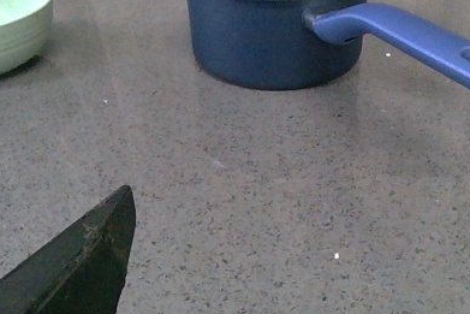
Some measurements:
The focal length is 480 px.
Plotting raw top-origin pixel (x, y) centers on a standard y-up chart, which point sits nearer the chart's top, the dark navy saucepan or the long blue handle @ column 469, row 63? the long blue handle
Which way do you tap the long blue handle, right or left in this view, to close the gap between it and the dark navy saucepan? left
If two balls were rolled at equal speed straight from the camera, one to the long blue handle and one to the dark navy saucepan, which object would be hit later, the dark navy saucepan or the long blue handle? the dark navy saucepan
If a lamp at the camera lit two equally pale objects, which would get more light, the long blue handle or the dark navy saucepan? the long blue handle
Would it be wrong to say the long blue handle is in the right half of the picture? no
